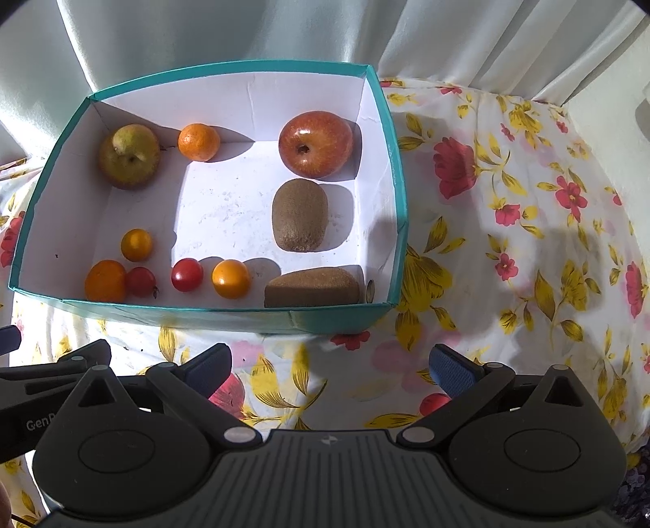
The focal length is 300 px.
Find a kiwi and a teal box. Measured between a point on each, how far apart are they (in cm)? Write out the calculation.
Kiwi: at (299, 209), depth ~ 24.2 cm
Teal box: at (208, 213), depth ~ 27.1 cm
Offset in the image plane ~ 9.1 cm
Depth offset = 27.1 - 24.2 = 2.9 cm
Straight-line distance = sqrt(offset in the image plane**2 + depth offset**2) = sqrt(9.1**2 + 2.9**2) = 9.6 cm
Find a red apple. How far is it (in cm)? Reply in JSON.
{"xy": [315, 143], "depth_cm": 24.2}
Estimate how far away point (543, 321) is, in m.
0.263
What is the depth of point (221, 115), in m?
0.257
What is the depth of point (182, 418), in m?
0.062
